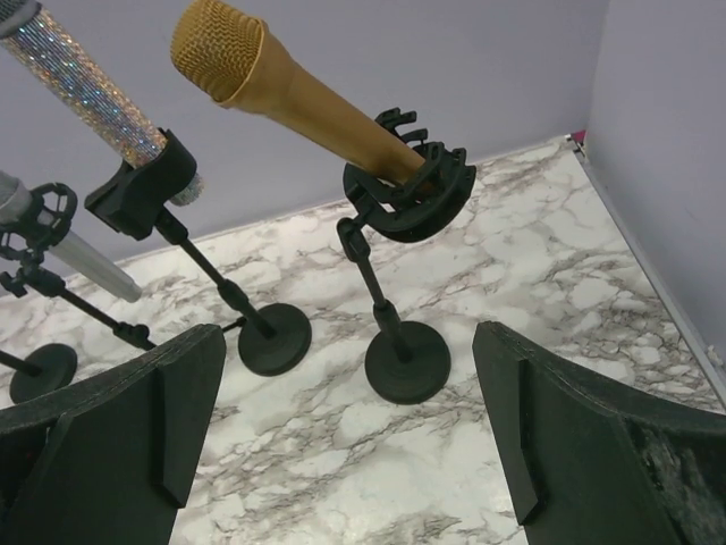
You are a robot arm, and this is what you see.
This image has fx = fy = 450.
end effector approach offset of the gold microphone at x=225, y=50: 14 centimetres
lateral correction for the glitter microphone at x=31, y=34: left
